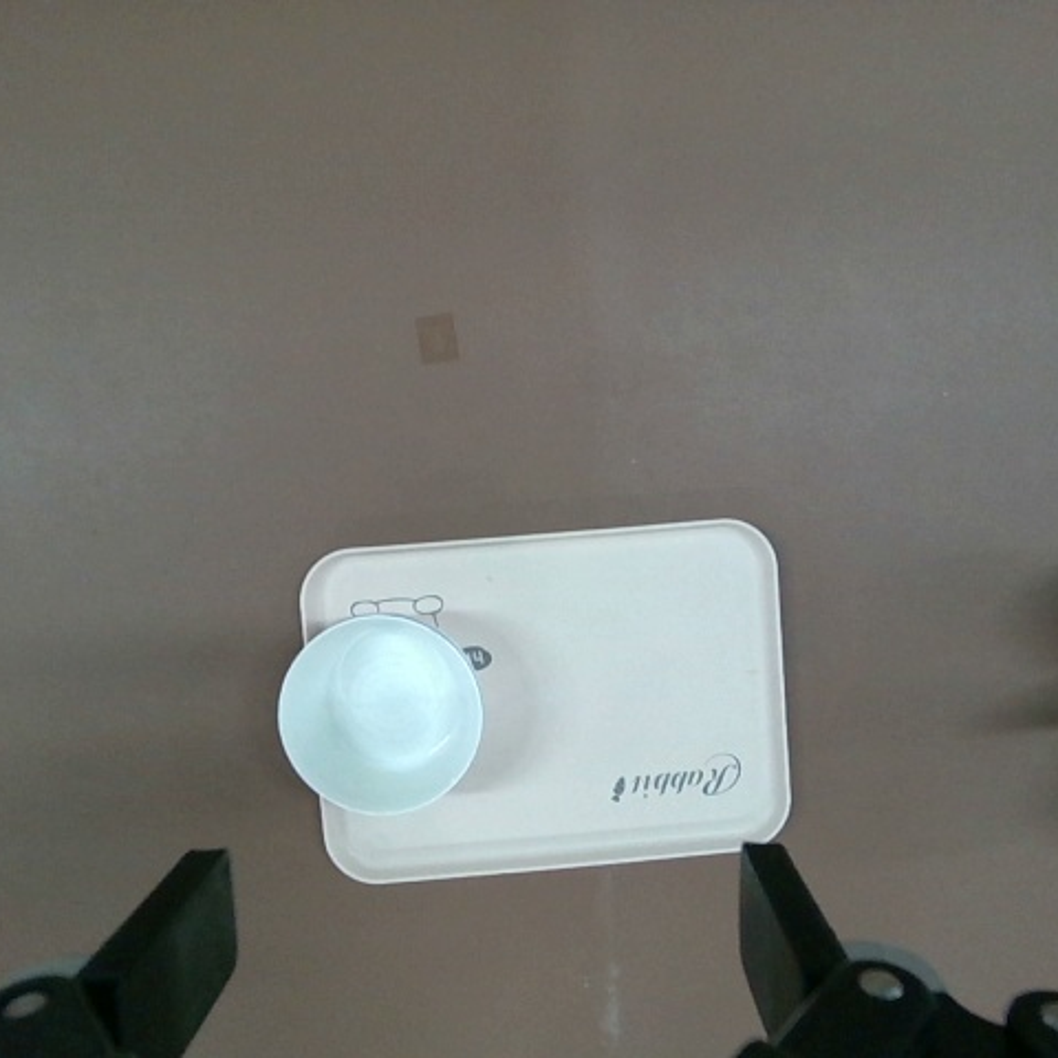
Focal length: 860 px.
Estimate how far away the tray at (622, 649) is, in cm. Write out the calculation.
True size ~ 21.9 cm
Opposite edges: (534, 537), (560, 866)
Size in pixels = sqrt((560 - 534)**2 + (866 - 537)**2) = 330 px
Distance from the camera = focal length * true size / size in pixels = 860 * 21.9 / 330 = 57.1 cm
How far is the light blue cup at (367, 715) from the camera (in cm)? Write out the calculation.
True size ~ 11.9 cm
Opposite edges: (278, 715), (481, 715)
Size in pixels = 481 - 278 = 203 px
Distance from the camera = focal length * true size / size in pixels = 860 * 11.9 / 203 = 50.4 cm
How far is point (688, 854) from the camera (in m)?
0.567
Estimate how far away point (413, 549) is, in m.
0.551
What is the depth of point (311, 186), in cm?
53.4
